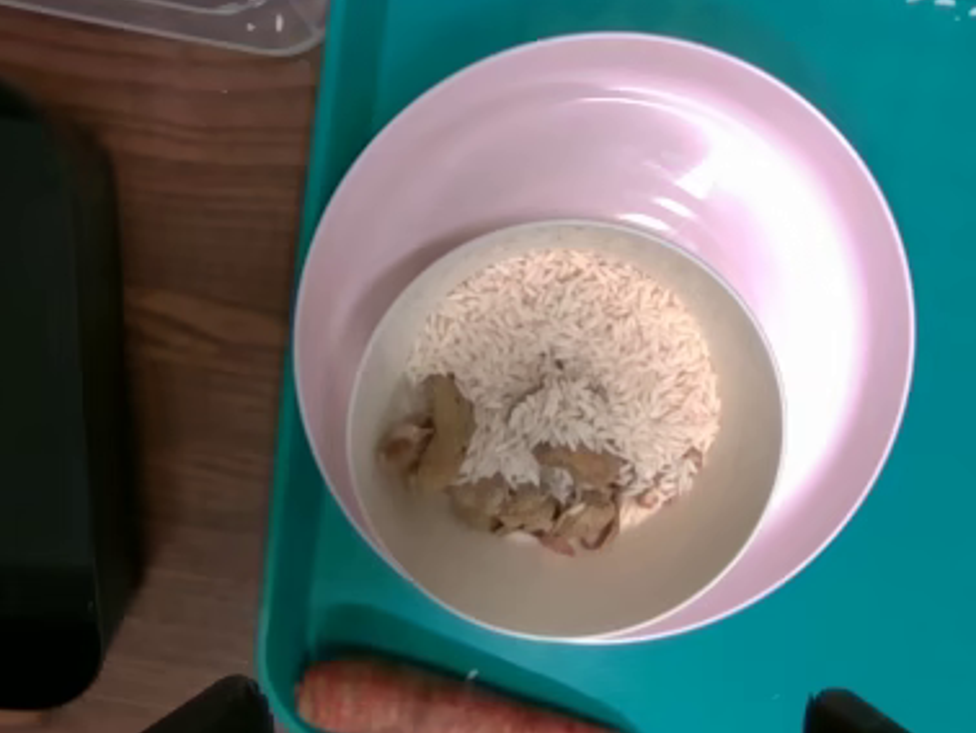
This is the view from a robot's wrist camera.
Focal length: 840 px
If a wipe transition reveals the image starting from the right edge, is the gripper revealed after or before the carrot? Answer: before
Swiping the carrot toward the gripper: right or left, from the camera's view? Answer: right
